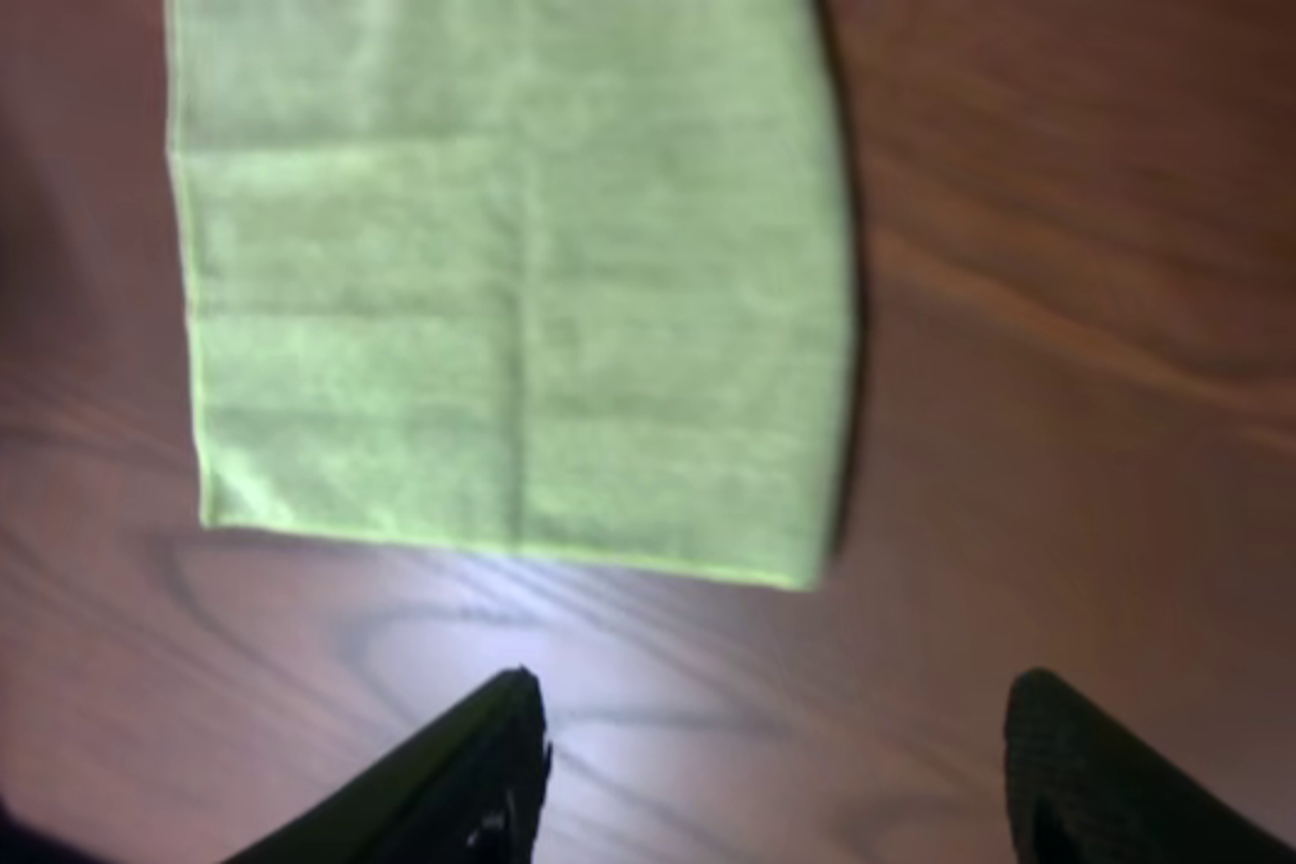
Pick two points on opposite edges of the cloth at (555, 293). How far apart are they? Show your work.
True span ≈ 28.0 cm
Opposite edges: (188, 293), (850, 293)
Apparent span = 850 - 188 = 662 px
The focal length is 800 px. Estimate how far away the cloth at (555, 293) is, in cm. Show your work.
Distance = focal length × true span / apparent span = 800 × 28.0 / 662 = 33.8 cm
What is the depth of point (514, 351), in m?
0.328
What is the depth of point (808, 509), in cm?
32.4
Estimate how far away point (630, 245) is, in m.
0.317
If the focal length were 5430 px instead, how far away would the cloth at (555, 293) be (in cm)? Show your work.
Distance = focal length × true span / apparent span = 5430 × 28.0 / 662 = 229.7 cm
